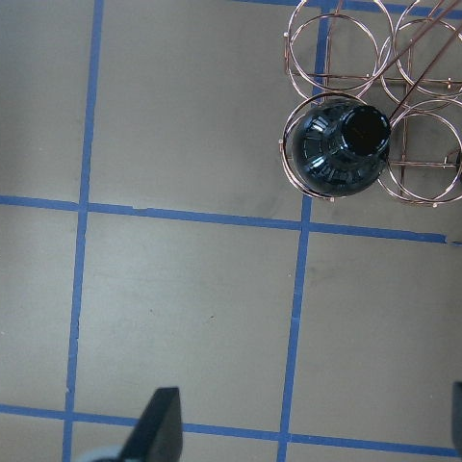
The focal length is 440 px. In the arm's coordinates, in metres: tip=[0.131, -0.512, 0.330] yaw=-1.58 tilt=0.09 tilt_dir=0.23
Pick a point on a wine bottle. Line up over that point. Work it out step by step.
Wine bottle: pixel (341, 139)
Where the gripper would land: (299, 282)
Gap right in the picture ≈ 0.019 m
Gap up in the picture ≈ 0.106 m
Picture right, in the arm's axes = (cos(yaw), sin(yaw)) = (cos(-1.58), sin(-1.58)) = (-0.009, -1.000)
Picture up, in the arm's axes = (-sin(yaw), cos(yaw)) = (1.000, -0.009)
Move = gap right * picture right + gap up * picture up = 0.019 * (-0.009, -1.000) + 0.106 * (1.000, -0.009) = (0.106, -0.020) m
Target = tip + move = (0.131, -0.512) + (0.106, -0.020) = (0.237, -0.532) m
Distance to move = sqrt(0.106^2 + (-0.020)^2) = 0.108 m
Already lined up (within 0.02 m)? 0.108 >= 0.02, so no
